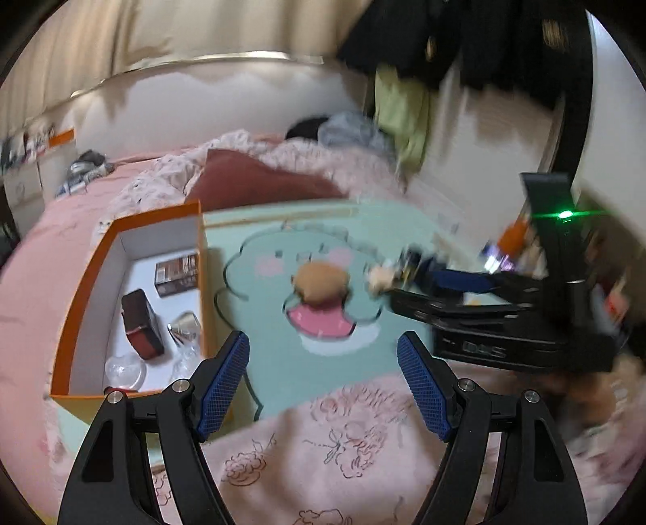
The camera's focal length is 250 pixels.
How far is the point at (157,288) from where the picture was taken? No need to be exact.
Roughly 224mm

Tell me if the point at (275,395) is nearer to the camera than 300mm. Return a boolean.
True

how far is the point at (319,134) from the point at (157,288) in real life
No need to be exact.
Roughly 1207mm

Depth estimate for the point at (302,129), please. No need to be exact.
Roughly 1184mm

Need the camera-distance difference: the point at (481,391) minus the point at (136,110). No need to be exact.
Roughly -793mm

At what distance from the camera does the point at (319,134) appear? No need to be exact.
Roughly 1164mm

